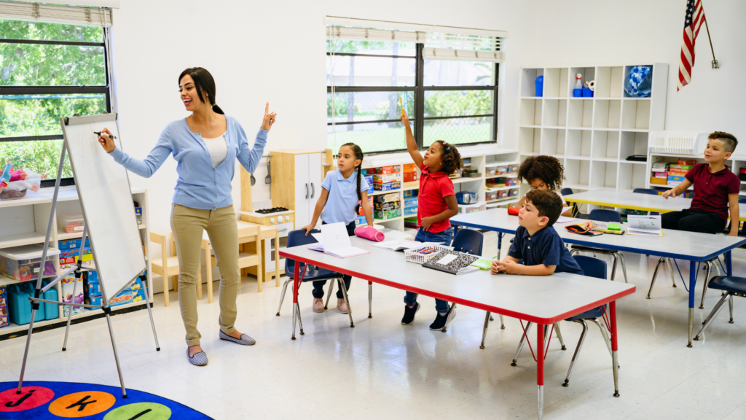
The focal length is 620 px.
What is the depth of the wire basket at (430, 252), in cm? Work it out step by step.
Edges: (407, 261), (452, 246)
Real size ≈ 28.3 cm
Size in pixels = √((452 - 407)² + (261 - 246)²) = 47 px
Distance from the camera = focal length · real size / size in pixels = 620 · 28.3 / 47 = 373.3 cm
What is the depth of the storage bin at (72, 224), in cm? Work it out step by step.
Edges: (58, 222), (84, 222)
Real size ≈ 18.8 cm
Size in pixels = 84 - 58 = 26 px
Distance from the camera = focal length · real size / size in pixels = 620 · 18.8 / 26 = 448.3 cm
